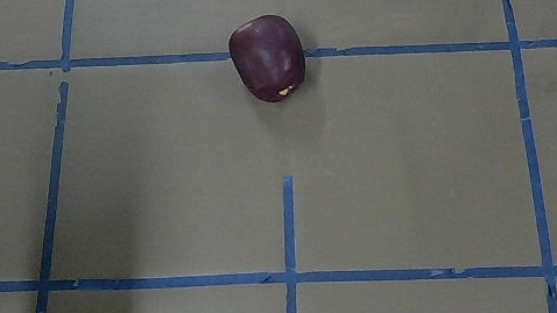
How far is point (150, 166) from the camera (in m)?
0.838
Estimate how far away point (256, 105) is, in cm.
86.2
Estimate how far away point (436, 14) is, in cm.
89.7
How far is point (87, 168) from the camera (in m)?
0.841
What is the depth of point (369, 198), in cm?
81.1
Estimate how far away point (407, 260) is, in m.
0.790
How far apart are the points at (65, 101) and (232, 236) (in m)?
0.234
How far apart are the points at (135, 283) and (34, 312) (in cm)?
10.0
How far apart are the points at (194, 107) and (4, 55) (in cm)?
22.5
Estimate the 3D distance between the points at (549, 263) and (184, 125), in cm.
38.7
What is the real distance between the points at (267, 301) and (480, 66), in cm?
33.2
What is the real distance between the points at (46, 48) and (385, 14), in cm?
37.8
